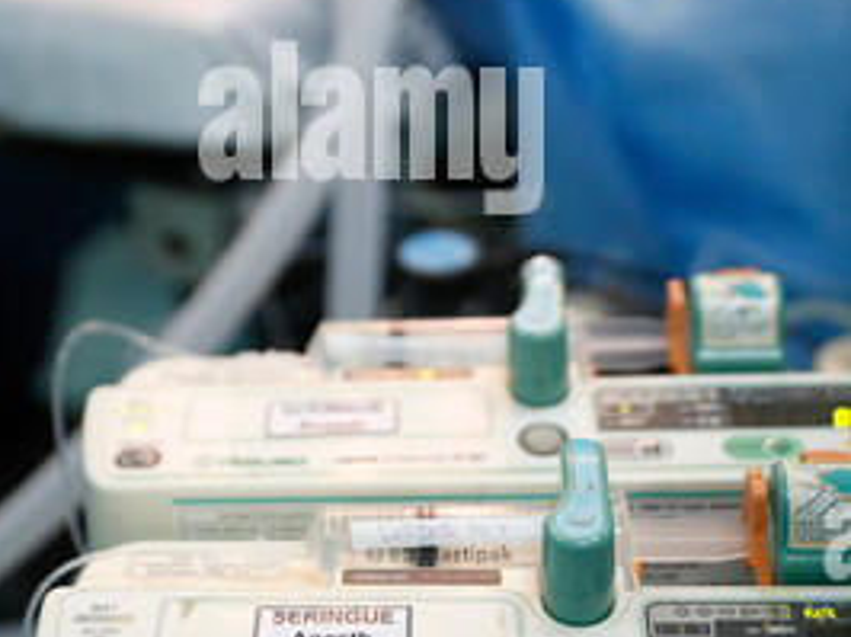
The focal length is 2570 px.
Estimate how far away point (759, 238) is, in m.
1.420
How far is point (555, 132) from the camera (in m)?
1.515
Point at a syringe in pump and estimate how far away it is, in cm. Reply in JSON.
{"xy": [494, 539], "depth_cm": 85.1}
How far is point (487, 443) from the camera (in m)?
0.893
